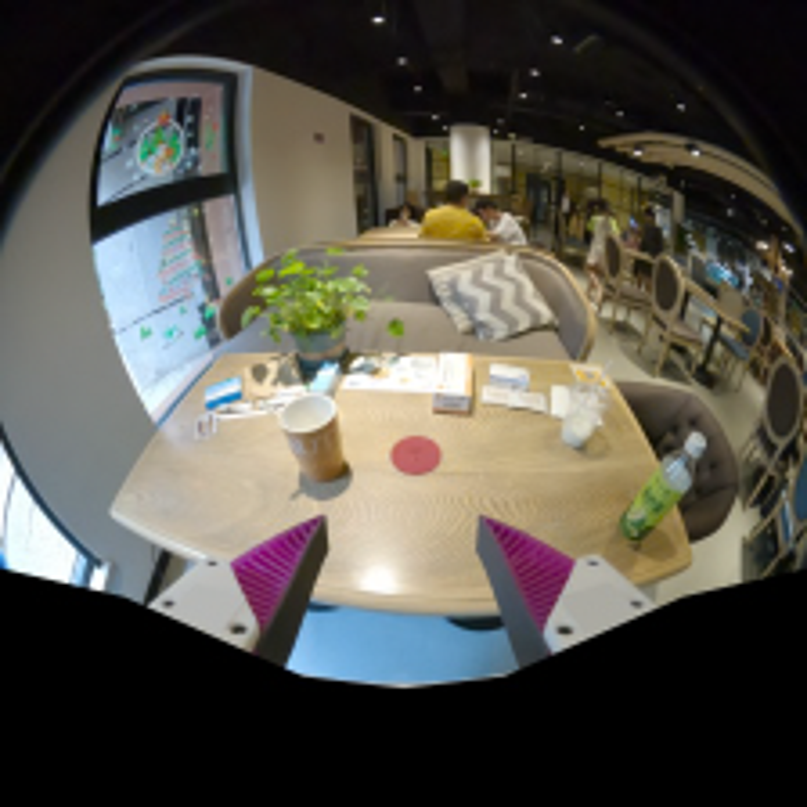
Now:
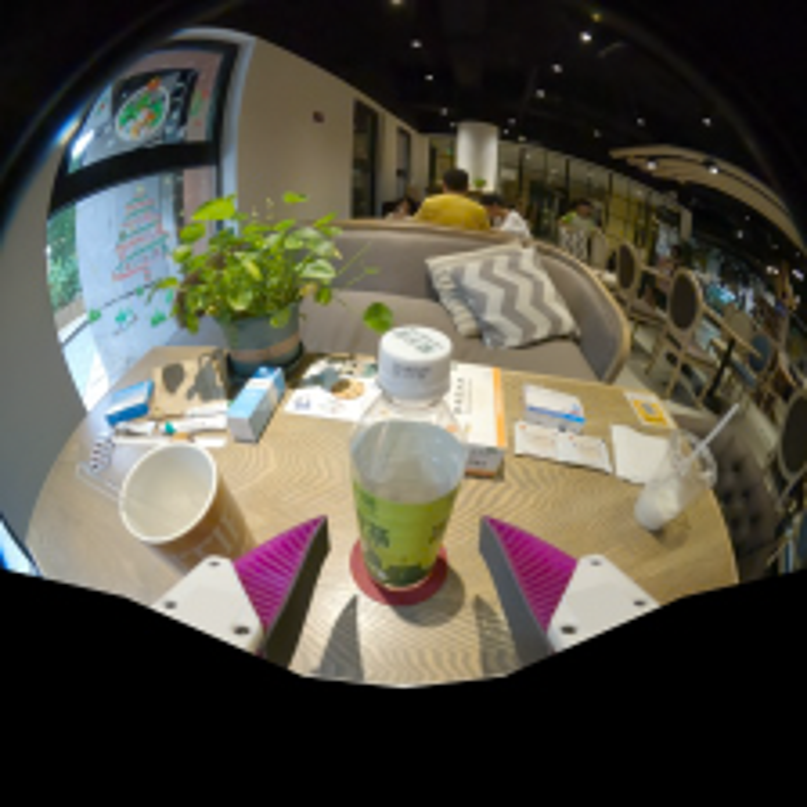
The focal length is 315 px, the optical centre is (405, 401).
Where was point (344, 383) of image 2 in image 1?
[377, 369]
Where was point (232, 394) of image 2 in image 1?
[306, 380]
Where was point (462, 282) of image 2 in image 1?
[458, 289]
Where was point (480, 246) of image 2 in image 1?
[471, 257]
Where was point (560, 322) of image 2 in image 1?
[539, 315]
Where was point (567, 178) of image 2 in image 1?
[560, 170]
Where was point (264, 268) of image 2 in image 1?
[324, 302]
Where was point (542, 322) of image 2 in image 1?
[523, 317]
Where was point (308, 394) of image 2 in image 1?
[356, 377]
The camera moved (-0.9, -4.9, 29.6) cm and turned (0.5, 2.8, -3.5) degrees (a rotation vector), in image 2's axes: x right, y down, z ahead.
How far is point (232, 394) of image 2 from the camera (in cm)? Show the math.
Same point in image 1: (306, 380)
Lens distortion: too large to triangulate
Depth by eye: about 43.3 cm
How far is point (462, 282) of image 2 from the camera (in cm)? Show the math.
Same point in image 1: (458, 289)
Lens distortion: small
Without the rotation = (458, 289) rotated by (-0.5, -2.8, 3.5) degrees = (449, 296)
Parallax in y = 296 - 282 = 14 px
Pixels from centre = 296 - 401 = -105 px
Depth = (focal length * move down - pixels from centre * move ahead) / parallax = (315 * (-4.9) - (-105) * 29.6) / 14 = (-1543.5 - (-3108)) / 14 = 1564.5 / 14 = 111.8 cm
